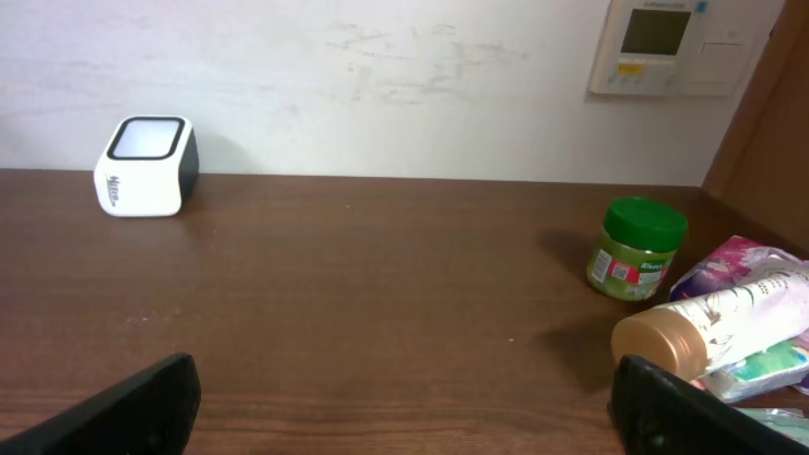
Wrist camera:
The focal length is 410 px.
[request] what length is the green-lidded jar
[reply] About 9.6 cm.
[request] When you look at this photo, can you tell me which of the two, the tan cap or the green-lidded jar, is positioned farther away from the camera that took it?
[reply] The green-lidded jar.
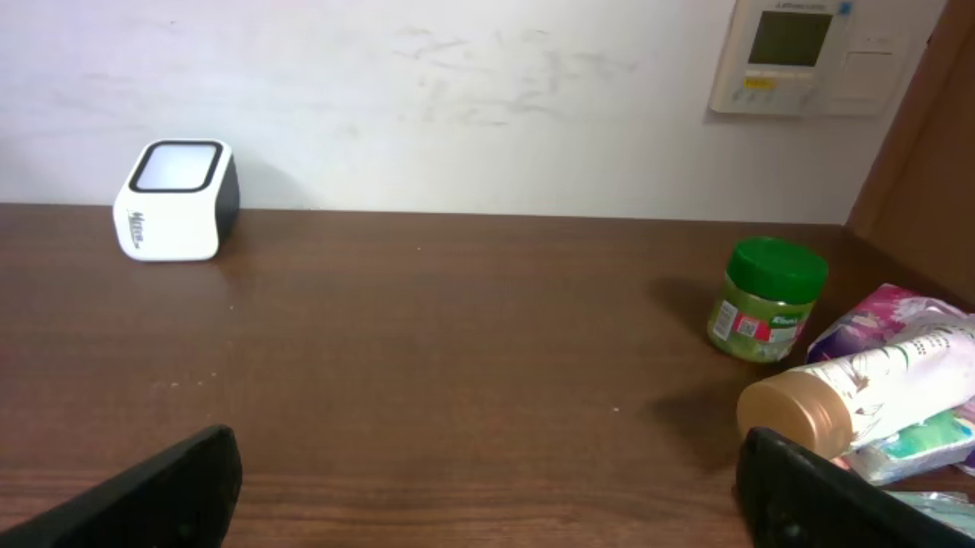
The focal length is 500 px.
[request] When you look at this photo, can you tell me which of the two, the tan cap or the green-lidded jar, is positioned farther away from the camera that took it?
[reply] The green-lidded jar.
